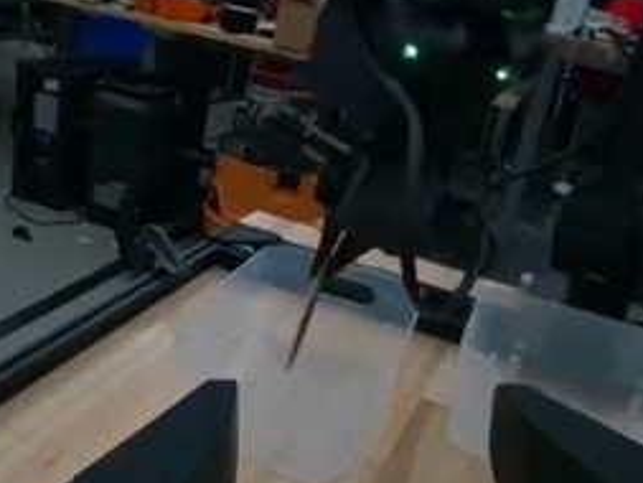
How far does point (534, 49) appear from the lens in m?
0.488

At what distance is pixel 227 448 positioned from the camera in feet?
0.299

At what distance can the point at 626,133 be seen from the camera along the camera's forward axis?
2.184ft

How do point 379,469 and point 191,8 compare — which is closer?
point 379,469

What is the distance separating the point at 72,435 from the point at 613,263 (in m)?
0.445

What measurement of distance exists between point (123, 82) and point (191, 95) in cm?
26.7

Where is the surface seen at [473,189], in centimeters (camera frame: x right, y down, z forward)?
(9.3, -3.1, 51.0)

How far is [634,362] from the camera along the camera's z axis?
0.669 metres

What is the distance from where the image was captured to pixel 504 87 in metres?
0.487

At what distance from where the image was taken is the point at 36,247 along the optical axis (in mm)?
2789

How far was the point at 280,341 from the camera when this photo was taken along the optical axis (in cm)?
70.2

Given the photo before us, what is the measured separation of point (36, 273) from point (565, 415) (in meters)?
2.684

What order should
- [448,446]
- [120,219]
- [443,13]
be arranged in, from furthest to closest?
[120,219], [448,446], [443,13]

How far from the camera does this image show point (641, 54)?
0.654m

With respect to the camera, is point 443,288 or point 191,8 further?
point 191,8

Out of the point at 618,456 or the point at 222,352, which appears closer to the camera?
the point at 618,456

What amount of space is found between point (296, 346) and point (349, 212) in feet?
0.663

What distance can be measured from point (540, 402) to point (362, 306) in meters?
0.700

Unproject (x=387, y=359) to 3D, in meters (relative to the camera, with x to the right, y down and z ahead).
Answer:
(0.056, 0.102, 0.705)

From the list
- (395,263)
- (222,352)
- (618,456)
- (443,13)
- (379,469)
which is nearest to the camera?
(618,456)

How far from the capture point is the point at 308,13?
2805 mm

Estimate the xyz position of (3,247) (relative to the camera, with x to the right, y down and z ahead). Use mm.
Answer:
(-1070, 23, 2742)

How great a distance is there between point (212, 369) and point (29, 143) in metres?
2.776
